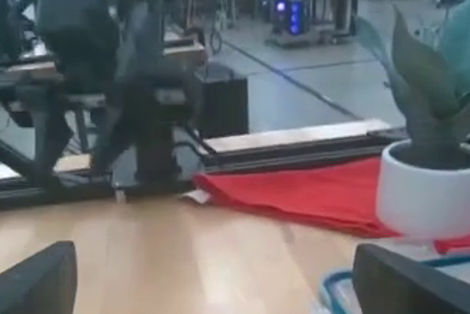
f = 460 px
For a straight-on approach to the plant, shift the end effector 242 mm right and 7 mm up.
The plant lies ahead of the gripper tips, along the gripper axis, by 320 mm.
